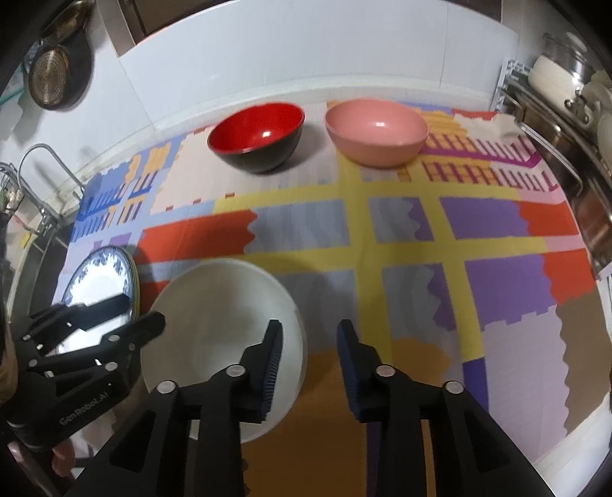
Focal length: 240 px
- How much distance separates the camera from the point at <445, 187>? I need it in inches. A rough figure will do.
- 10 inches
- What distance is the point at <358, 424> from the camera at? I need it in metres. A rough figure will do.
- 0.15 metres
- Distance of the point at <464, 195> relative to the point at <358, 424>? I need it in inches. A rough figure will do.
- 11 inches
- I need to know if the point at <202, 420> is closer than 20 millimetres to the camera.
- No
